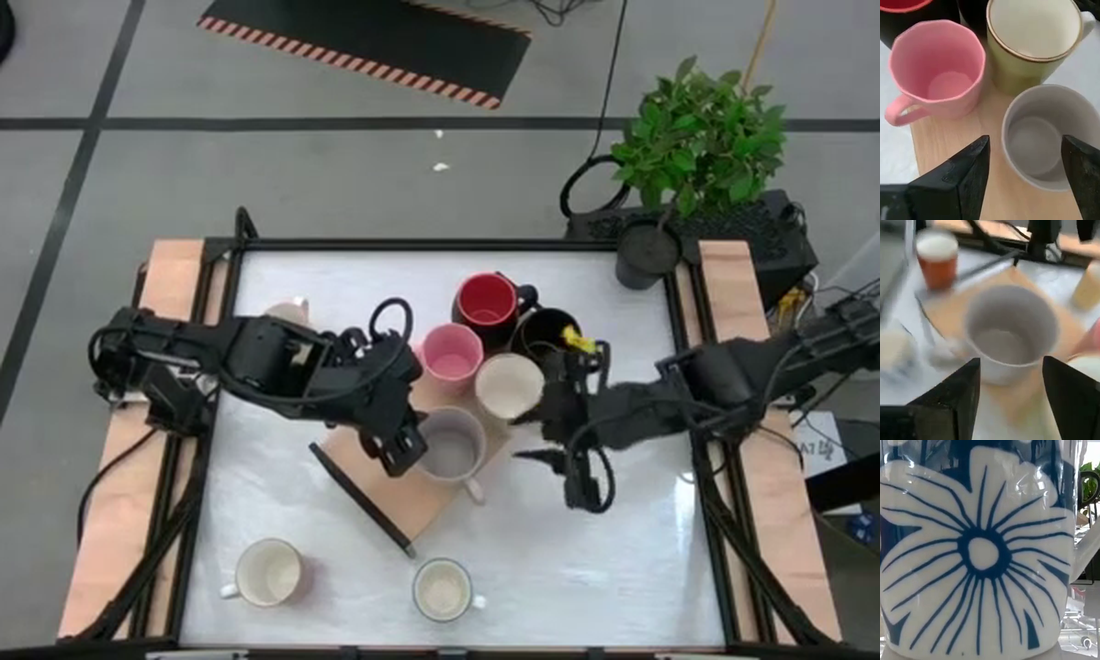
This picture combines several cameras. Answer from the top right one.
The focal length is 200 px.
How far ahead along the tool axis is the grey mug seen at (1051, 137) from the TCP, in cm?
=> 15.4 cm
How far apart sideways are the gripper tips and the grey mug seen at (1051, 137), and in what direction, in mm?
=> right 47 mm
